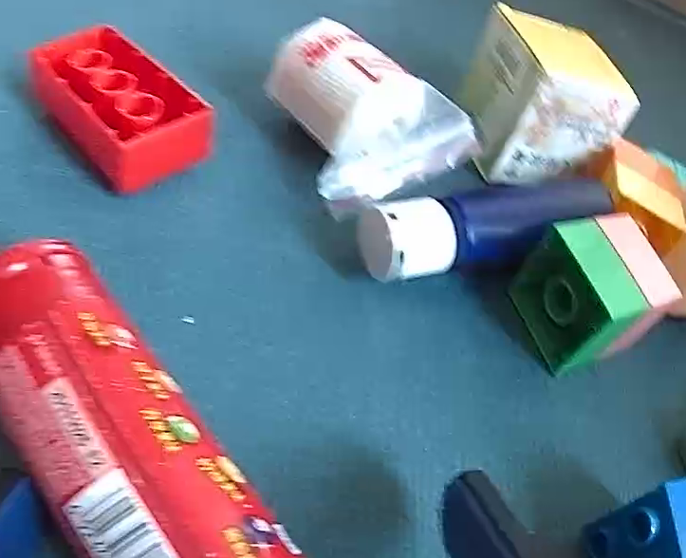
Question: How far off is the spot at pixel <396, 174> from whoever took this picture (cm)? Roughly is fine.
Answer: approximately 19 cm

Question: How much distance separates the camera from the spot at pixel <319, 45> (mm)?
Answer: approximately 183 mm

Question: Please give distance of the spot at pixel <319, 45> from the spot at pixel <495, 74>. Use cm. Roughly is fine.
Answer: approximately 7 cm

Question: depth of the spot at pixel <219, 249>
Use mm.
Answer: approximately 172 mm

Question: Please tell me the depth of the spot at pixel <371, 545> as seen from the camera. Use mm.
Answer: approximately 131 mm

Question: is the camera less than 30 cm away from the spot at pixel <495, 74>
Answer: yes

